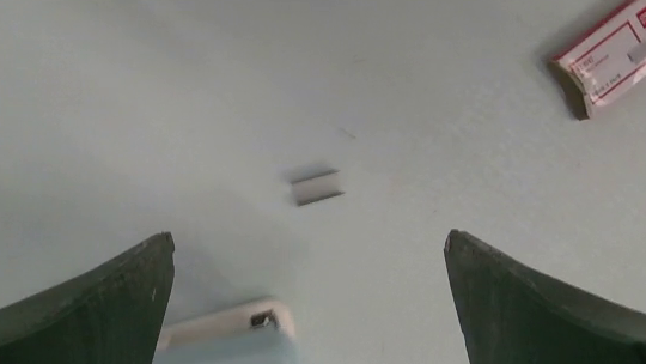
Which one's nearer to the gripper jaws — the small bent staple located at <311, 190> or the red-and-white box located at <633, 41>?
small bent staple

